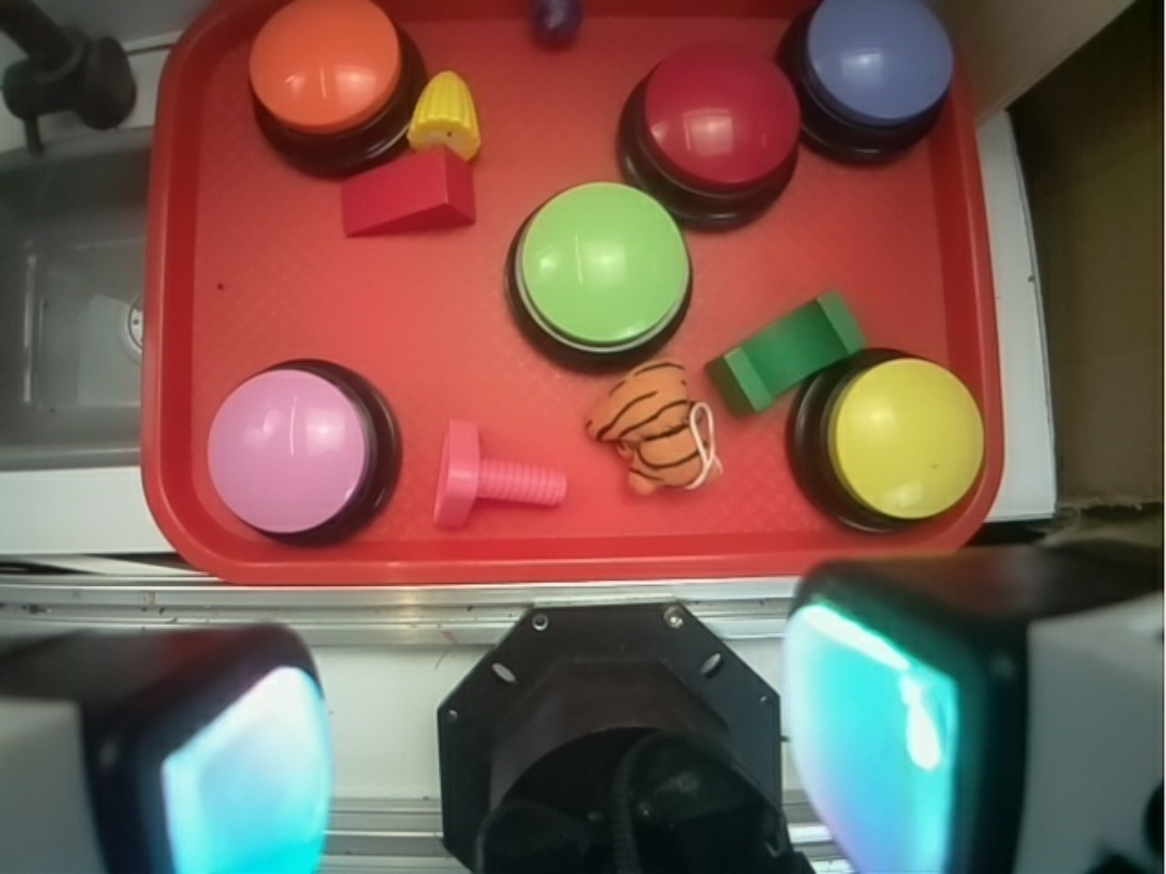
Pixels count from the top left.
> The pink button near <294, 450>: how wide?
~70 millimetres
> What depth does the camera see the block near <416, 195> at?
~268 millimetres
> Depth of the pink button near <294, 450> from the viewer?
~246 millimetres
